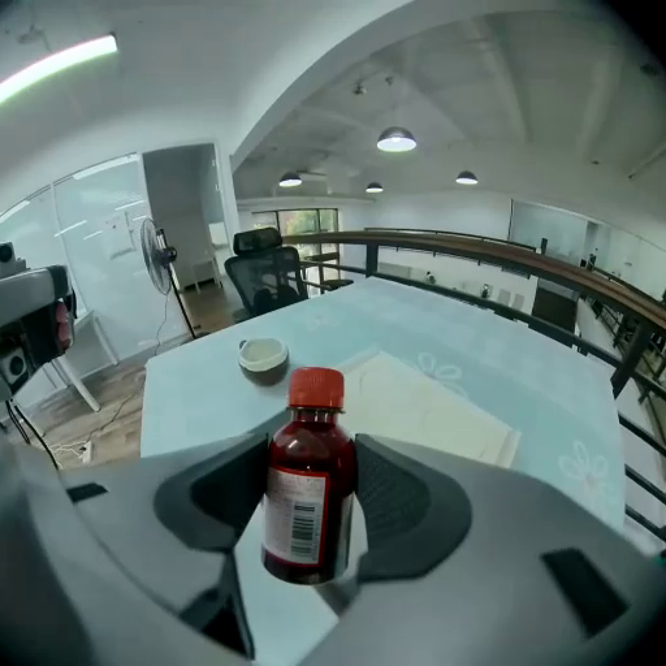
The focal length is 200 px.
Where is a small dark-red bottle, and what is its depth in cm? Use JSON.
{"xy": [308, 501], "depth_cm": 7.7}
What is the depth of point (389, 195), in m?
5.558
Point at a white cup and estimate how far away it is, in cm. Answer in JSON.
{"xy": [263, 359], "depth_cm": 38.3}
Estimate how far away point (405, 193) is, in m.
5.120
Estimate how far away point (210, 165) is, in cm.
199.9
